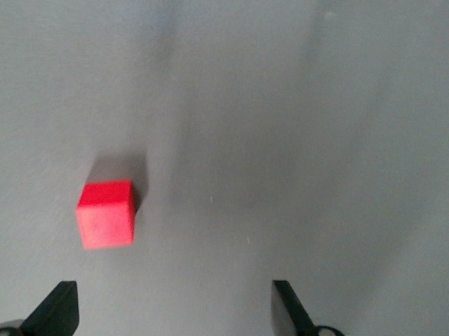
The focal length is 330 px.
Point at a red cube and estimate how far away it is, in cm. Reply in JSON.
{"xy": [105, 209], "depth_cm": 22.3}
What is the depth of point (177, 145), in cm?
24.9
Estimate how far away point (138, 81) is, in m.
0.225
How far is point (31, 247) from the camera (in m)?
0.275
